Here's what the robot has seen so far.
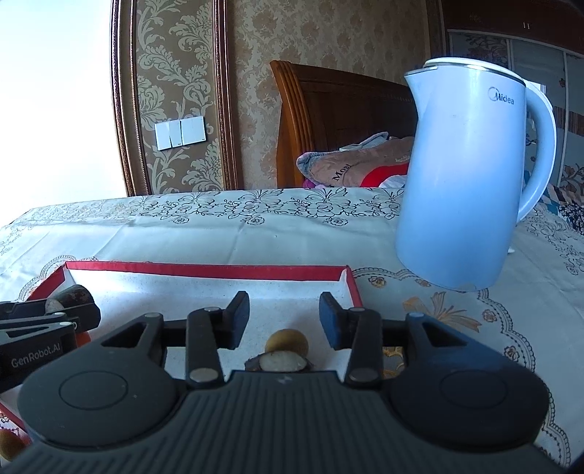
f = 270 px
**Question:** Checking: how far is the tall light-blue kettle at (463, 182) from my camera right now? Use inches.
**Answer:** Around 8.4in.

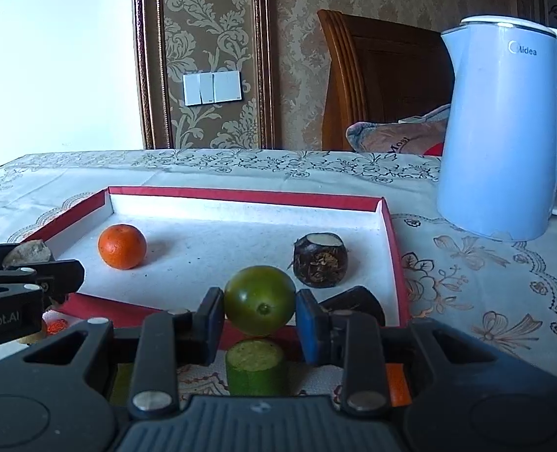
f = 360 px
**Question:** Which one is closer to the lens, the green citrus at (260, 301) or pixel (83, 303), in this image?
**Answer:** the green citrus at (260, 301)

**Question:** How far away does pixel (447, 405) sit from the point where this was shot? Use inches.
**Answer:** Close to 2.1in.

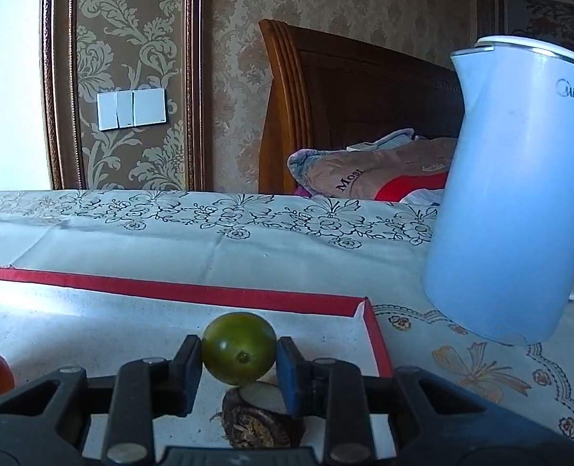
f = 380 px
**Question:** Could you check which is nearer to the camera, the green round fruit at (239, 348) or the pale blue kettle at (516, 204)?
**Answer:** the green round fruit

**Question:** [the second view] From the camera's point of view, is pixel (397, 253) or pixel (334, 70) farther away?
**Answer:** It would be pixel (334, 70).

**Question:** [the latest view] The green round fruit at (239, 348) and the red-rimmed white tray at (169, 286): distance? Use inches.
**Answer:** Looks like 5.2in.

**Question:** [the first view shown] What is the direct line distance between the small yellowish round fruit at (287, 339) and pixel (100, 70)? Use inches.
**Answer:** Estimated: 35.1in.

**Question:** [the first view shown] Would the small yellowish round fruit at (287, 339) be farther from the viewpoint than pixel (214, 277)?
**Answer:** Nope

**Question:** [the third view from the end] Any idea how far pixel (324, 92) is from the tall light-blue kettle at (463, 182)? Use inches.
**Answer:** My estimate is 42.6in.

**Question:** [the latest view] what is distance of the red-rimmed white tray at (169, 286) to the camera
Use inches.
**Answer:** 9.9in from the camera.

